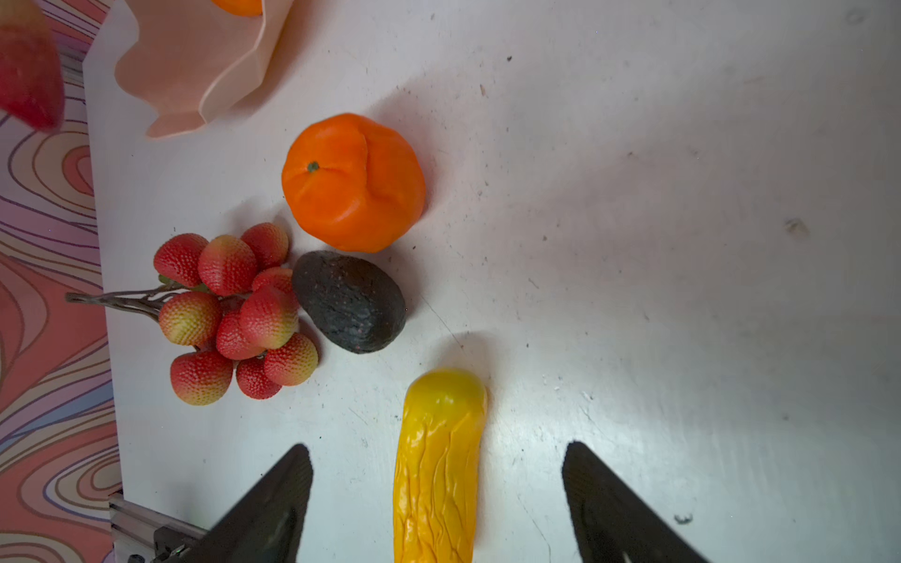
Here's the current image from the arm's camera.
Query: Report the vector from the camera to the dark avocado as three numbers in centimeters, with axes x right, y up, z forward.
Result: -4.9, -0.9, 18.1
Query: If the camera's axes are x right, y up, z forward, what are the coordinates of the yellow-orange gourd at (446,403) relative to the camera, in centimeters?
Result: 0.6, -6.1, 16.7
